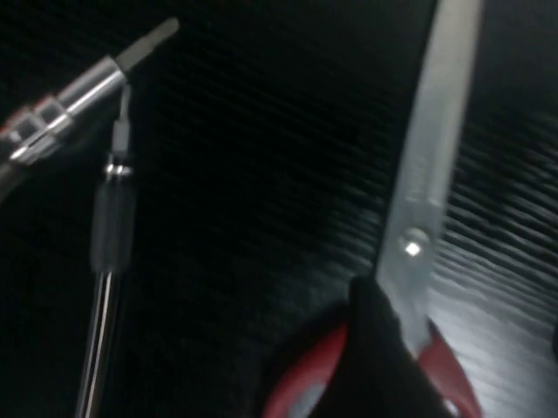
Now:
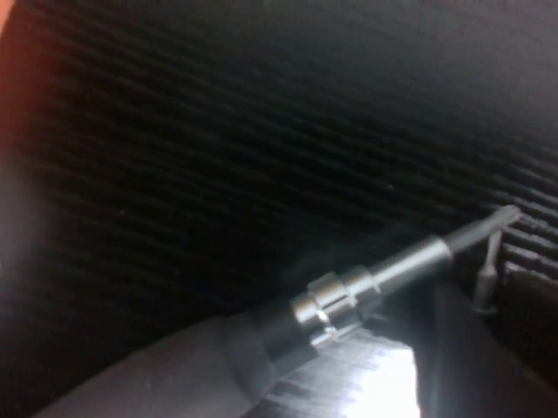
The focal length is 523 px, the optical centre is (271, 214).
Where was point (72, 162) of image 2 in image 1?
out of view
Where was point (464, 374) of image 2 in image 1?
on the gripper
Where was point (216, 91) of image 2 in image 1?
out of view
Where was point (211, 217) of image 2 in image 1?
out of view
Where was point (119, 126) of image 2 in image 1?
out of view
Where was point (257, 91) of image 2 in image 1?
out of view
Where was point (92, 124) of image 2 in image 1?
out of view
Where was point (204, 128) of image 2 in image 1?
out of view
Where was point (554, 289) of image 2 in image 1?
on the gripper
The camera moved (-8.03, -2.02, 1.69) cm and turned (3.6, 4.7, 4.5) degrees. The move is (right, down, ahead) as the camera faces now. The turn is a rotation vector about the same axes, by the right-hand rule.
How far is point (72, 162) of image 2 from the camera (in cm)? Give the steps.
In image 1: out of view, so can't triangulate
Estimated depth: about 10.0 cm
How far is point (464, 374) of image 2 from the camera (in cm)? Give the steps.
In image 1: it moves with the camera, so can't triangulate
Estimated depth: about 7.8 cm
